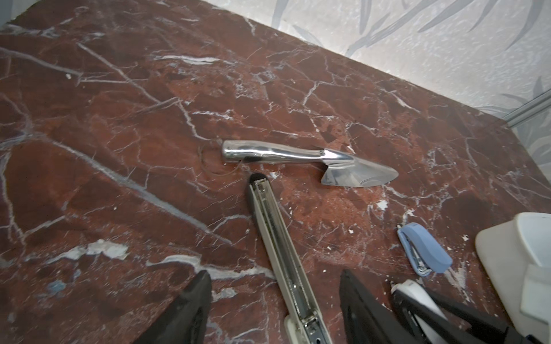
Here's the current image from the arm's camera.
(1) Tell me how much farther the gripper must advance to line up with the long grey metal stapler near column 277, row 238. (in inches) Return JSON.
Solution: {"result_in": 3}
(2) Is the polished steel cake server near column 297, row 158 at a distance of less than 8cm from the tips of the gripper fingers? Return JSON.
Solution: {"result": false}
